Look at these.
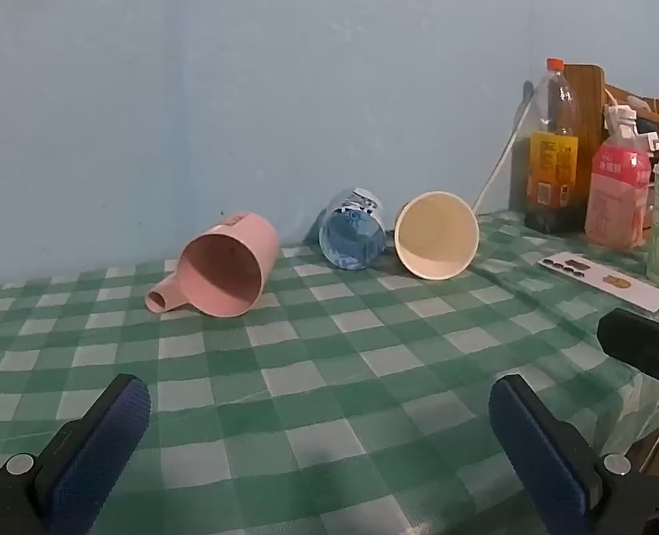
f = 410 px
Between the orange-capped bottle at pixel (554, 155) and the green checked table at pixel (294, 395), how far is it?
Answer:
Around 54.9 cm
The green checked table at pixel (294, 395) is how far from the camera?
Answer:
Around 24.3 cm
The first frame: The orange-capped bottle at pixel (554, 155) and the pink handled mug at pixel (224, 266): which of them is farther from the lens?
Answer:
The orange-capped bottle
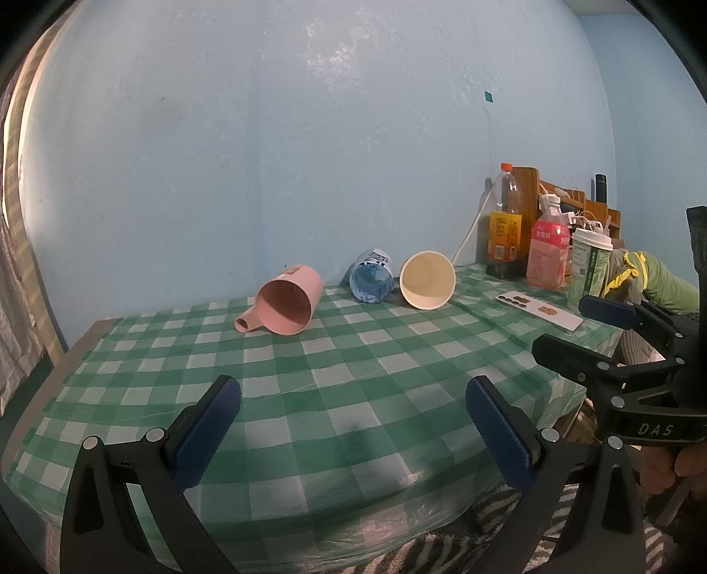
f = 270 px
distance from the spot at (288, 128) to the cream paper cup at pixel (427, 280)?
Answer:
Around 35.6 cm
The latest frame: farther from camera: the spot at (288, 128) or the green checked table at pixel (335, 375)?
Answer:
The spot at (288, 128)
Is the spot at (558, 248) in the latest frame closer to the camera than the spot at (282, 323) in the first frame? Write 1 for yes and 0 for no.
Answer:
0
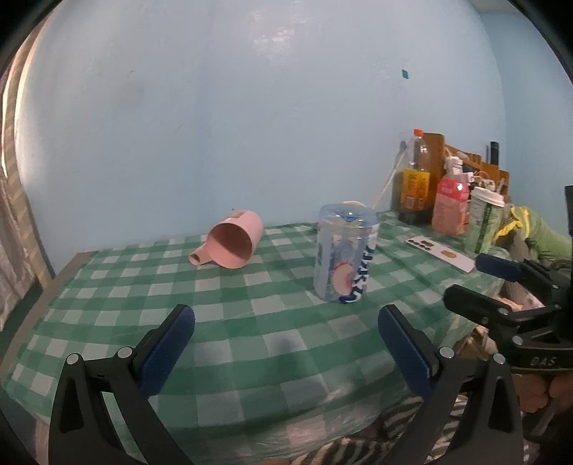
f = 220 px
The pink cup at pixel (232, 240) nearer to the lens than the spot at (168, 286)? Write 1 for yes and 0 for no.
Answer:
0
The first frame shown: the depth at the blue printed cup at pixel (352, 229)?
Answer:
Around 42.4 cm
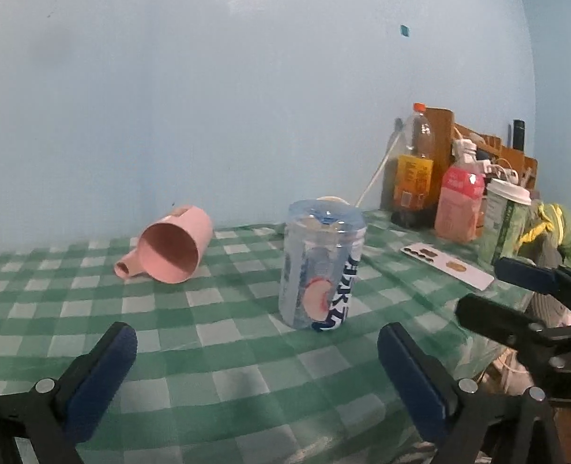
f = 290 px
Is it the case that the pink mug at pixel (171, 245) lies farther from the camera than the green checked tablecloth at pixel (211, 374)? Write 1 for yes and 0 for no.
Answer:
1
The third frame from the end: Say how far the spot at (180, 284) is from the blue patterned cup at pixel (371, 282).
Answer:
Around 33.7 cm
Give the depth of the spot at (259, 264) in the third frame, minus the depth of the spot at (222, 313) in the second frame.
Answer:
-5.6 cm
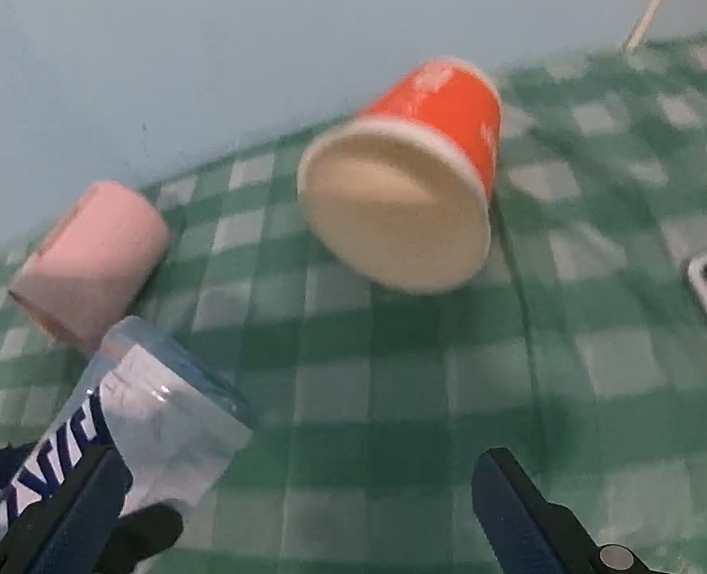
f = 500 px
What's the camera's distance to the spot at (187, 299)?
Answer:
Around 28.9 cm
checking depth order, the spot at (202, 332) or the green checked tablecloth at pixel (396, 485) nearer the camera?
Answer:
The green checked tablecloth at pixel (396, 485)
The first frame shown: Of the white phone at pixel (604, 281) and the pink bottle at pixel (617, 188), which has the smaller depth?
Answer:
The white phone
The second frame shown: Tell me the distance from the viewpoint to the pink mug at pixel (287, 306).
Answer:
Around 38.2 cm
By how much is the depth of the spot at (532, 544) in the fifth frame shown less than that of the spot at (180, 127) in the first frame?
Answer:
34.5 cm
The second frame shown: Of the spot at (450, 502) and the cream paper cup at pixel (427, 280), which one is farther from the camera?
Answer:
The cream paper cup at pixel (427, 280)
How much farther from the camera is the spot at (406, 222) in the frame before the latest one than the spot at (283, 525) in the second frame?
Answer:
44.3 cm
